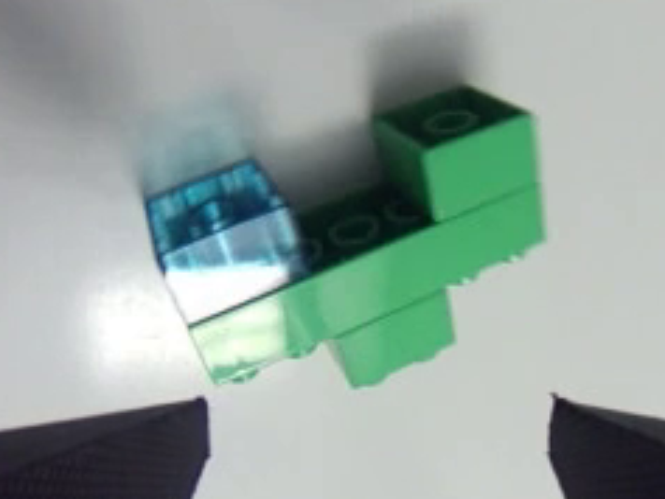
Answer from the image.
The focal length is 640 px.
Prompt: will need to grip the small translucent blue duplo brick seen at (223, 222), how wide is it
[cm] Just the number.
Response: 3.0

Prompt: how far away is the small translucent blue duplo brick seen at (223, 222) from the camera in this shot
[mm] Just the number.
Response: 137

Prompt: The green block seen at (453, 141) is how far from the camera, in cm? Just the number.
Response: 14.6

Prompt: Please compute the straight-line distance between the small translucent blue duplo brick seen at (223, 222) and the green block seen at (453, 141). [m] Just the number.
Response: 0.055

